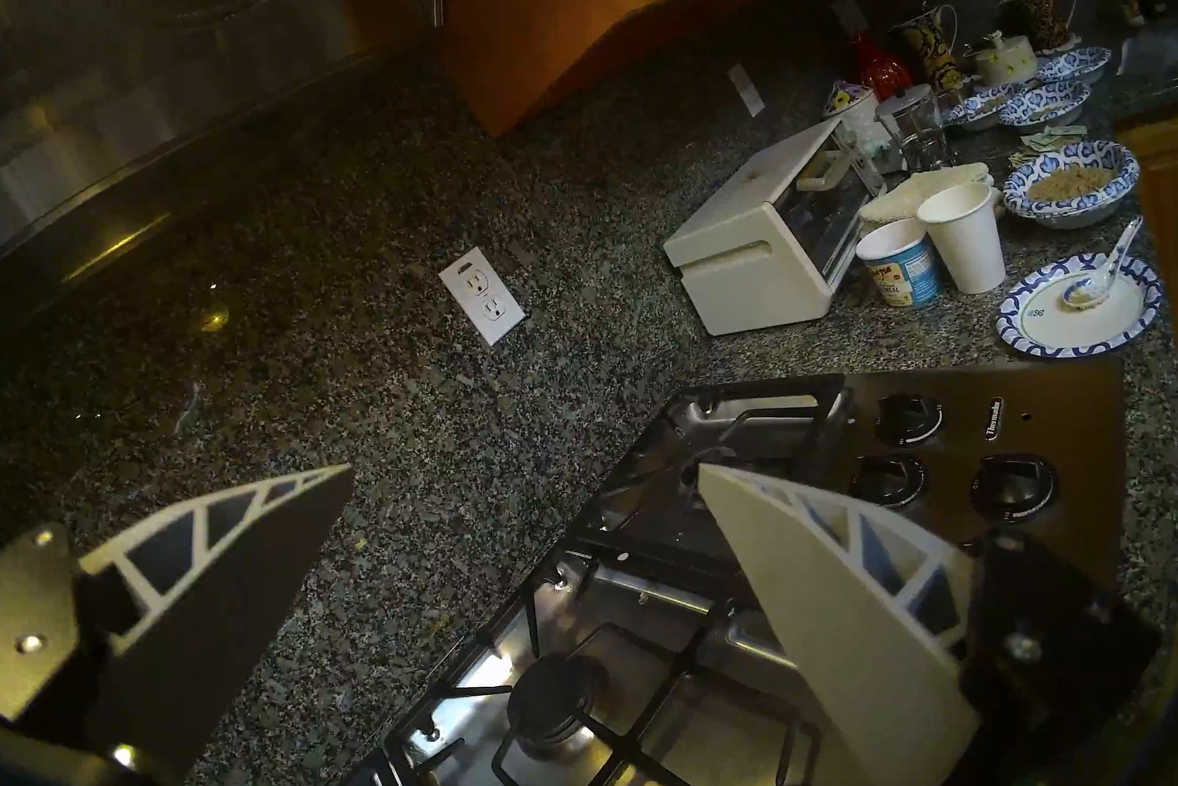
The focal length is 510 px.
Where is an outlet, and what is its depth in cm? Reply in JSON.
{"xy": [472, 282], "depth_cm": 64.2}
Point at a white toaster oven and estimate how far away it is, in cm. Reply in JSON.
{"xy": [763, 257], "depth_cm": 68.9}
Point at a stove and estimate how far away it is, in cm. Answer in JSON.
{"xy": [629, 708], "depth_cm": 36.3}
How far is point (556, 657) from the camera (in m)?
0.45
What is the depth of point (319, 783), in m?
0.46
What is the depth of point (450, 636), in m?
0.57
